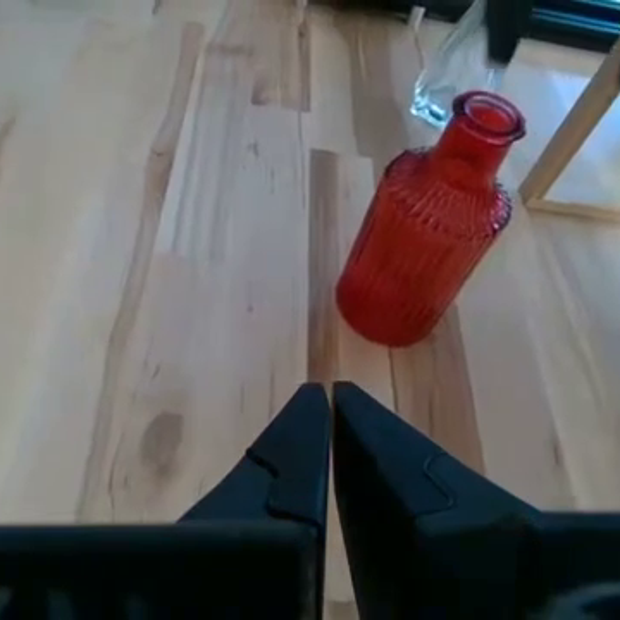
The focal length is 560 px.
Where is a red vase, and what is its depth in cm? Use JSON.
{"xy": [441, 205], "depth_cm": 23.6}
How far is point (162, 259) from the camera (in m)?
0.31
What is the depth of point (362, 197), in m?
0.36
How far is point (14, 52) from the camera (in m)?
0.39
